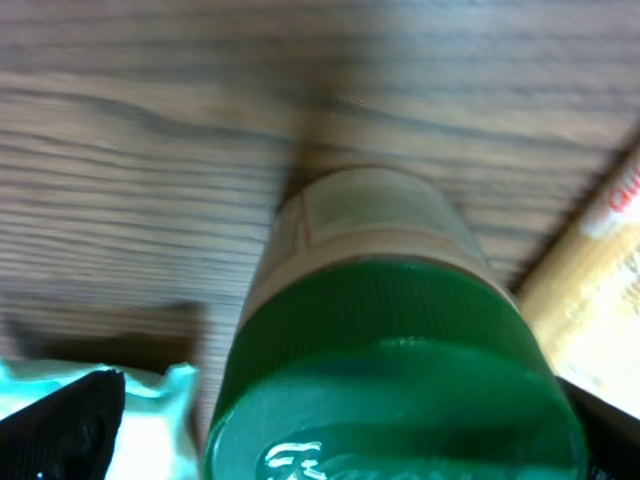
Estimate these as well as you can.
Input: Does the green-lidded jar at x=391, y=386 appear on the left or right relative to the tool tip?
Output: right
